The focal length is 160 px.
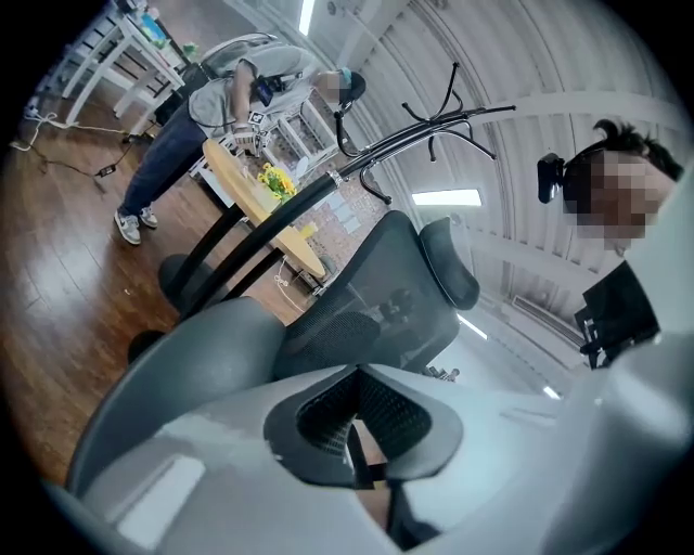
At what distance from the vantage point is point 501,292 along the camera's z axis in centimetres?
232.1

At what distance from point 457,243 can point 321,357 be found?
297.5cm

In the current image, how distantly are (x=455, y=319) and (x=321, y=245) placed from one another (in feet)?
8.364

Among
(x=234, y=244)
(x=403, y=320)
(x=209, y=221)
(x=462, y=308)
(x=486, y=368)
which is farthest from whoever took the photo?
(x=486, y=368)

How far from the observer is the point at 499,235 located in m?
1.808

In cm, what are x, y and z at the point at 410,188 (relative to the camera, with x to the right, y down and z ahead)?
(106.2, -166.0, 263.3)

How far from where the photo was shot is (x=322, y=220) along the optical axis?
104.79 inches

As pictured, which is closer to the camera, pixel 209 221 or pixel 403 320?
pixel 403 320

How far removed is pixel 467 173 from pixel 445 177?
0.318 meters

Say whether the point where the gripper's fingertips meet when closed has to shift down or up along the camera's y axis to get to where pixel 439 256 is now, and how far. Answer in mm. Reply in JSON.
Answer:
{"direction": "up", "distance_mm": 126}

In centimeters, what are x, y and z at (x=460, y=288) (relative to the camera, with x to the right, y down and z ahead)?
(37.3, 3.0, 50.1)

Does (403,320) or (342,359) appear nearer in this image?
(342,359)

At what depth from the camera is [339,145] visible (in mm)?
302

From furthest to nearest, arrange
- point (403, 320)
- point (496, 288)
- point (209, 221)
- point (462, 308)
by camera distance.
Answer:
1. point (496, 288)
2. point (209, 221)
3. point (462, 308)
4. point (403, 320)

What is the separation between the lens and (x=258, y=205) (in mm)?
510

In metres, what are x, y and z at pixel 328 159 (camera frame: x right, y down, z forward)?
(-0.386, -1.992, 2.343)

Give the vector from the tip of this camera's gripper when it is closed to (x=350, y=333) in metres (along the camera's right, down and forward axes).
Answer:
(-0.009, 0.074, 0.268)

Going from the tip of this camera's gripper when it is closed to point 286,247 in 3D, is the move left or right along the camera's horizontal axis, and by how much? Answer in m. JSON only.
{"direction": "left", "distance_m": 0.219}

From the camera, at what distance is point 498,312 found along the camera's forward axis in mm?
2304

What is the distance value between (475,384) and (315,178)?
5.162 metres

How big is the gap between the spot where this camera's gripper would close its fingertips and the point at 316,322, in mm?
250

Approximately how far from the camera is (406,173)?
8.108 ft

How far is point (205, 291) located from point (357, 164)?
1.716ft

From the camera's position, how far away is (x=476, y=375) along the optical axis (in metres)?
2.813

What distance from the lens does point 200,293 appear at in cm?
36.0

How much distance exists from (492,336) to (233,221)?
4566mm

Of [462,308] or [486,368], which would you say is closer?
[462,308]
